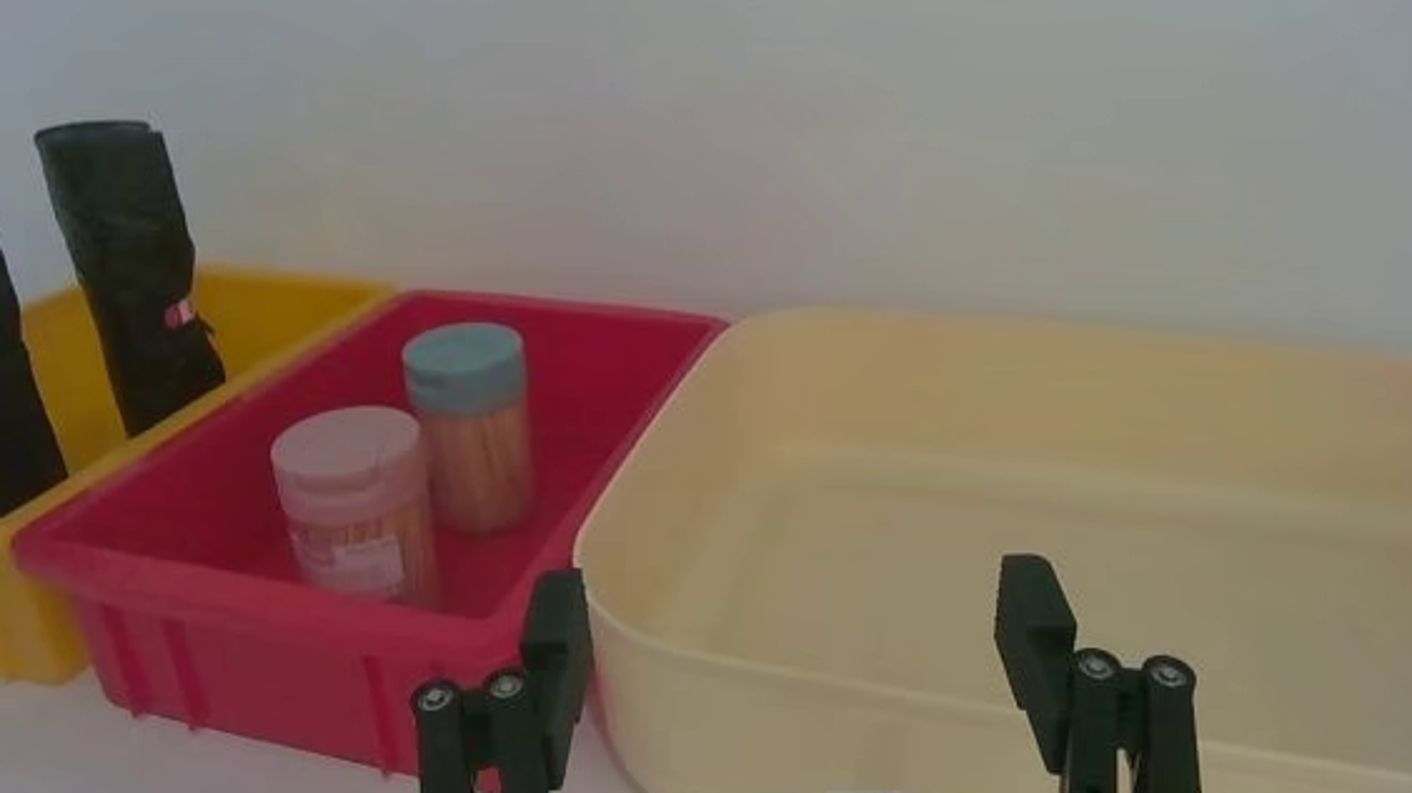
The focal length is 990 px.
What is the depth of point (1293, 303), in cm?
47.2
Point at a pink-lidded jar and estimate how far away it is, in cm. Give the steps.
Pixel: (354, 464)
Edge pixels: (286, 516), (428, 503)
Size in the image = sqrt((428 - 286)^2 + (516 - 503)^2) = 143 px
Physical size ≈ 4.6 cm
Distance = focal length * physical size / size in the image = 990 * 4.6 / 143 = 31.8 cm
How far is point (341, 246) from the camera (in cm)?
58.8
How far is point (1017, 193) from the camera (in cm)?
48.2
